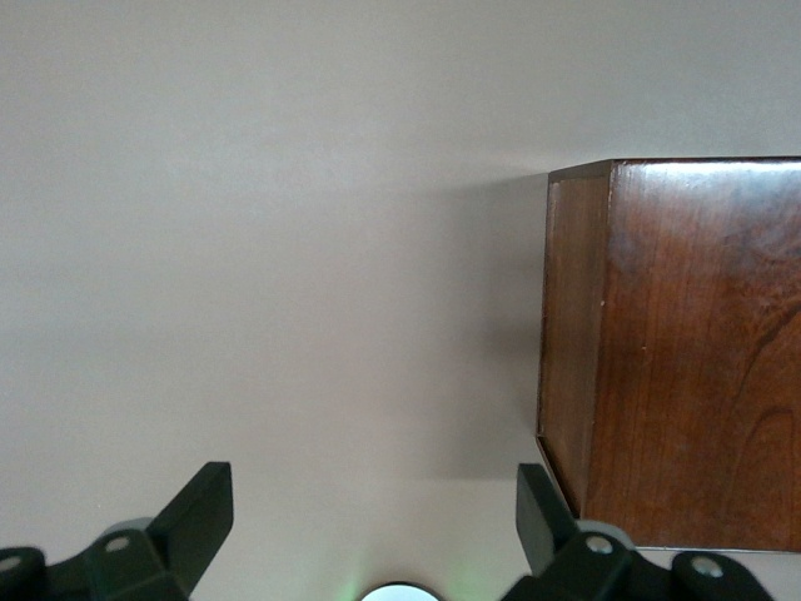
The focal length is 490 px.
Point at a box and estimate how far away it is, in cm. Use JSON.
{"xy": [676, 351], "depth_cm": 39.9}
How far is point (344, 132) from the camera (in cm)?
57.9
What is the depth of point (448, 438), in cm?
65.5
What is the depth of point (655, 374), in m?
0.40
